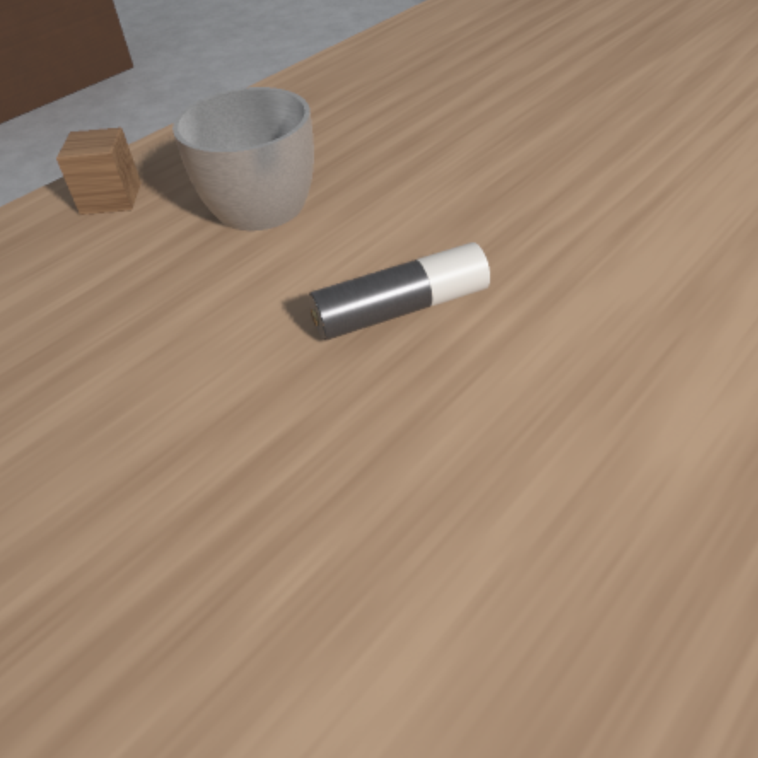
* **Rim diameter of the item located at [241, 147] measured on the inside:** 5 cm
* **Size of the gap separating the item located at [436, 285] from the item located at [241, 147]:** 6 cm
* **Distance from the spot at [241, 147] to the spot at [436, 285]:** 13 cm
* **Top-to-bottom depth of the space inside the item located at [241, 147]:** 4 cm
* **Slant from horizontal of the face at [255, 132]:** 82°
